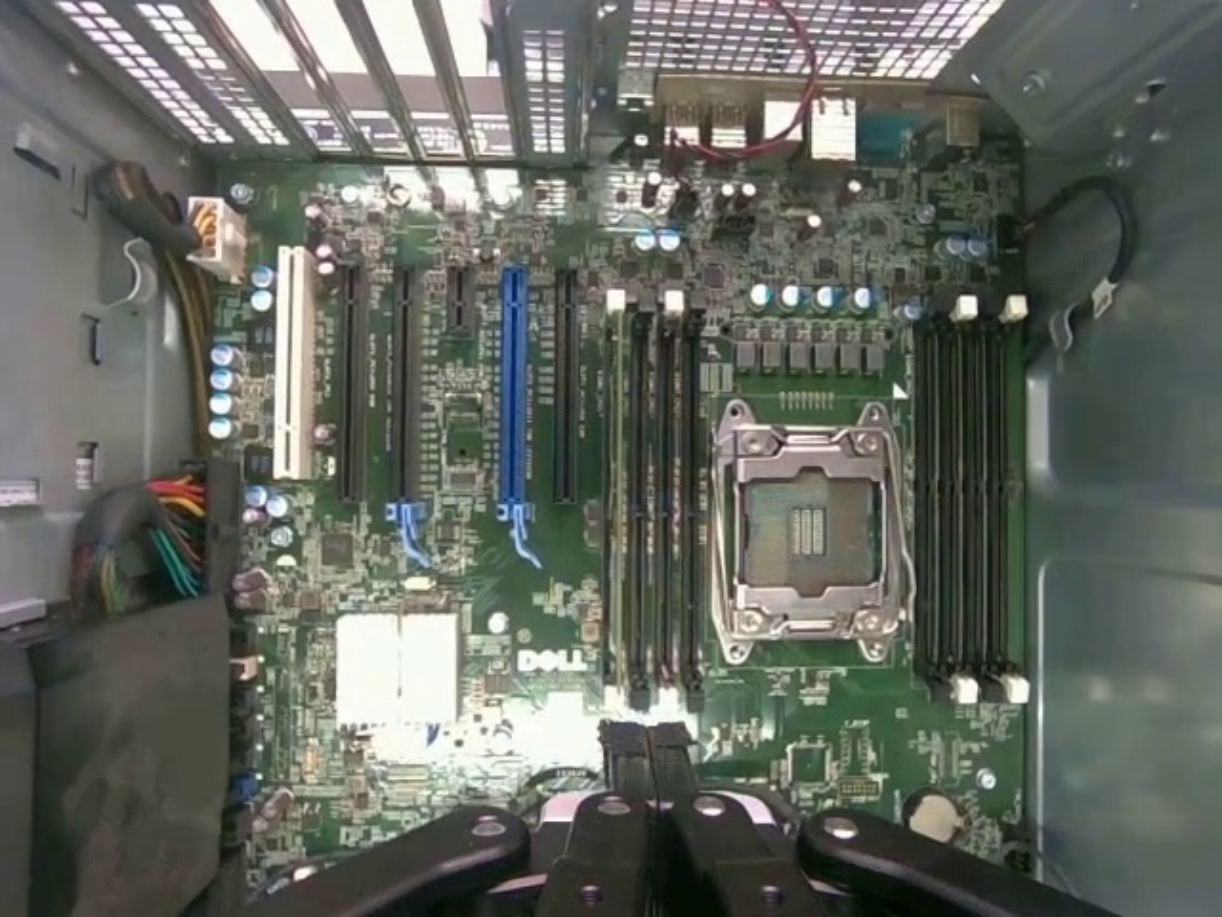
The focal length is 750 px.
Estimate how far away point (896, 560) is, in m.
0.299
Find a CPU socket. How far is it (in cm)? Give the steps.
Position in the image: (812, 562)
Opposite edges: (811, 426), (811, 639)
Size in the image = 639 - 426 = 213 px
Actual size ≈ 8.3 cm
Depth = focal length · actual size / size in the image = 750 · 8.3 / 213 = 29.2 cm
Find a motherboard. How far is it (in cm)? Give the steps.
Position in the image: (625, 440)
Opposite edges: (244, 511), (1021, 497)
Size in the image = √((1021 - 244)² + (511 - 497)²) = 777 px
Actual size ≈ 30.5 cm
Depth = focal length · actual size / size in the image = 750 · 30.5 / 777 = 29.4 cm
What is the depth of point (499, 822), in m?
0.100
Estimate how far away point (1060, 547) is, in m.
0.287
